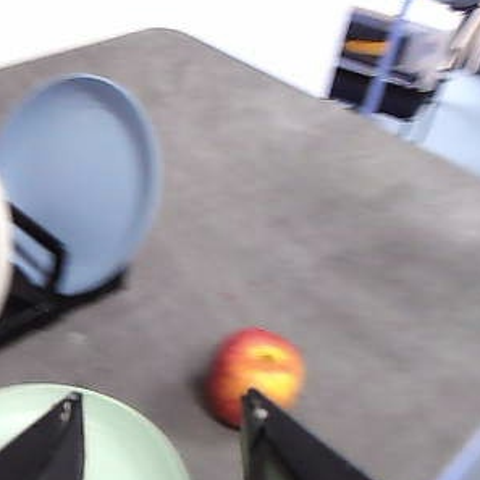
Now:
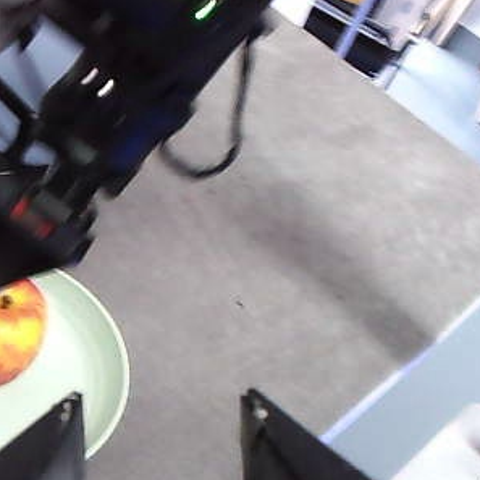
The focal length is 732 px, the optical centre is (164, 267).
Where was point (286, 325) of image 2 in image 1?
[350, 411]
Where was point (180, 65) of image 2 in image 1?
moved
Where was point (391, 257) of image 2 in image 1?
[452, 317]
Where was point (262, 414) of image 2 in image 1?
on the gripper
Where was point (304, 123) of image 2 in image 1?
[337, 194]
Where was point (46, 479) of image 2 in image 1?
on the gripper
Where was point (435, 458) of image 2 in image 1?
out of view
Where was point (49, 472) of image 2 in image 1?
on the gripper
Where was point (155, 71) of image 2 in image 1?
moved
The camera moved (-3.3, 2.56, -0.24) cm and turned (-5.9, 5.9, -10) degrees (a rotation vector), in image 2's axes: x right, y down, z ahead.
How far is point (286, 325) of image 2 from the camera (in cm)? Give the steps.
Match in image 1: (350, 411)
Lens distortion: small
Corrected for the turn = (350, 411) rotated by (5.9, -5.9, 10) degrees = (249, 355)
Shift in x = 249 − 286 = -37 px
Pixels from centre = 249 − 164 = 85 px
Depth = (focal length × move right − pixels from centre × move ahead) / shift = (732 × (-3.3) − 85 × (-0.24)) / (-37) = (-2415.6 − (-20.4)) / (-37) = -2395.2 / (-37) = 64.7 cm
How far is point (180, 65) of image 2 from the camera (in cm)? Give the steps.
Match in image 1: it moved, so can't triangulate
Estimated depth ≈ 33.8 cm
